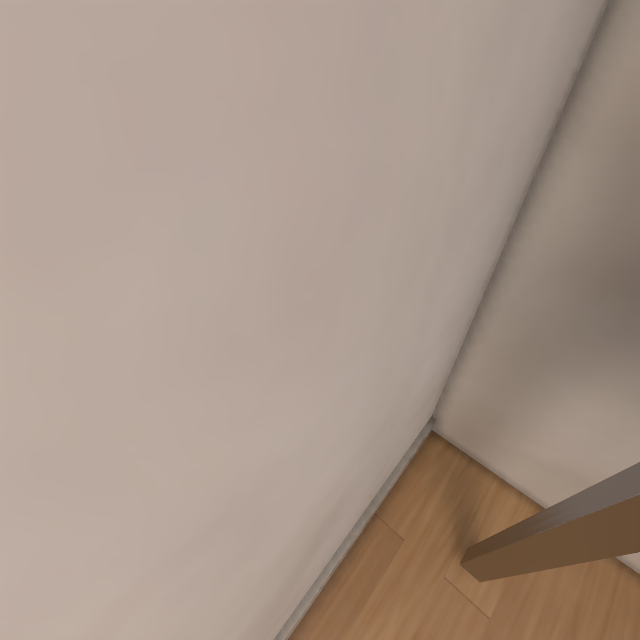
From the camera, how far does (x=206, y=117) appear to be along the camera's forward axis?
0.325 ft

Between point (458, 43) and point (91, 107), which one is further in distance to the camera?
point (458, 43)

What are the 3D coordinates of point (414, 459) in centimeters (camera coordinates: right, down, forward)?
(33.0, 48.7, 114.1)

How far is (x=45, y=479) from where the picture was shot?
0.382ft

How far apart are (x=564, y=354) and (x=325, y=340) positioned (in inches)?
25.49

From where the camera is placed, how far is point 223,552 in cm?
27.9

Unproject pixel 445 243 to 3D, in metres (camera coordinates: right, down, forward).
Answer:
(0.128, -0.078, 0.334)

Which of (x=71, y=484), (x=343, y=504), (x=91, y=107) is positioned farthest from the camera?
(x=343, y=504)

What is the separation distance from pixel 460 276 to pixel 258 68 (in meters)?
0.413

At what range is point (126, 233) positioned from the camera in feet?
0.320

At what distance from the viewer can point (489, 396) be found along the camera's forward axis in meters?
0.882

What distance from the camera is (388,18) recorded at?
5.29 inches

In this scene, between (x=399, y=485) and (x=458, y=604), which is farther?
(x=399, y=485)

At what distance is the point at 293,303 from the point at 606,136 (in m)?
0.515

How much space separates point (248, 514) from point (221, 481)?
88 mm

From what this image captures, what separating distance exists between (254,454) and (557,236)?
1.905 ft

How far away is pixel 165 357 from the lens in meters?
0.131

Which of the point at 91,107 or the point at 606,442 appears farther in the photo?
the point at 606,442

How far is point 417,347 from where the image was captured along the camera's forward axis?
46.5 cm

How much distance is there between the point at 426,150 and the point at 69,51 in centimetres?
19.4

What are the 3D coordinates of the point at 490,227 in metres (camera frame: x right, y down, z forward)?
(0.236, -0.128, 0.452)

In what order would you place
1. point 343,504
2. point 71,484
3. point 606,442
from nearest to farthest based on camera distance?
1. point 71,484
2. point 343,504
3. point 606,442

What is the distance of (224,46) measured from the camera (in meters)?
0.093
